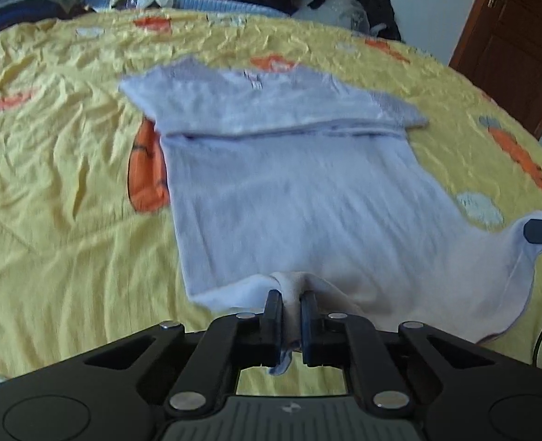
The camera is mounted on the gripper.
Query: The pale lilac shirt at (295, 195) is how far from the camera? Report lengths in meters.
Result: approximately 0.310 m
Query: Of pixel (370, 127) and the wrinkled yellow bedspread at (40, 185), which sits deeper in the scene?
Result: pixel (370, 127)
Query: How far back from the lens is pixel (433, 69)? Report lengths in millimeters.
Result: approximately 784 mm
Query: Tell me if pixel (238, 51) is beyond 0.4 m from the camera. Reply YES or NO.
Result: YES
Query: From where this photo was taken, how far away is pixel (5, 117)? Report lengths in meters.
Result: approximately 0.318 m
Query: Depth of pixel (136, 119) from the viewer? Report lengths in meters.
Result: approximately 0.357 m
